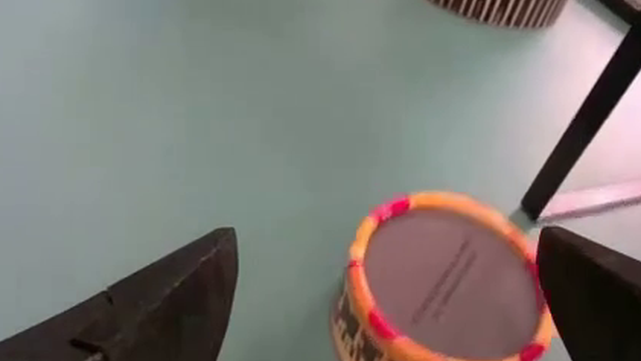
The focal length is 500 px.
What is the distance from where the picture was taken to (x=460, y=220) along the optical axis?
0.519 feet

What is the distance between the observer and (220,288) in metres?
0.097

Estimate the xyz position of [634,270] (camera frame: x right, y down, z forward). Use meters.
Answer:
(0.053, 0.015, 0.080)

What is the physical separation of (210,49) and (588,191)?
0.674 feet

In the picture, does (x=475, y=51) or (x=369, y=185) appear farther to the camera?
(x=475, y=51)

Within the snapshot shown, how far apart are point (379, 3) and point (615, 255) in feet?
0.941

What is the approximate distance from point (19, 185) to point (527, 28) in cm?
32.1

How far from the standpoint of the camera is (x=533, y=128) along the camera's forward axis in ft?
0.861

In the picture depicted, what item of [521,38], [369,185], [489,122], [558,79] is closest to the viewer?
[369,185]

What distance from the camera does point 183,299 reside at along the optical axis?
81mm

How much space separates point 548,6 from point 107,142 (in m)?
0.301

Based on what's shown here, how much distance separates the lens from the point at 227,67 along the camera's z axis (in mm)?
258

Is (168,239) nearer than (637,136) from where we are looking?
Yes

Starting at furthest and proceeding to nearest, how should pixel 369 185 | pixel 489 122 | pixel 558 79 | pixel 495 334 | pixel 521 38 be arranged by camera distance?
1. pixel 521 38
2. pixel 558 79
3. pixel 489 122
4. pixel 369 185
5. pixel 495 334

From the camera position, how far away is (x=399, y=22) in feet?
1.067

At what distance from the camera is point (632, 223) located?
0.222 metres

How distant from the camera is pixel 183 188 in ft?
0.647

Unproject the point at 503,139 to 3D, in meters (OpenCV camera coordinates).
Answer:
(0.095, -0.021, 0.252)

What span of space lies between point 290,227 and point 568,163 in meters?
0.110

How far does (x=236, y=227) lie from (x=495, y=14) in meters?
0.247

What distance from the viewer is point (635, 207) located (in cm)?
23.0

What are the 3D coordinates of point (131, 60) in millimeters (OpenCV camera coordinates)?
(-93, -60, 251)

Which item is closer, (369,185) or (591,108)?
(591,108)
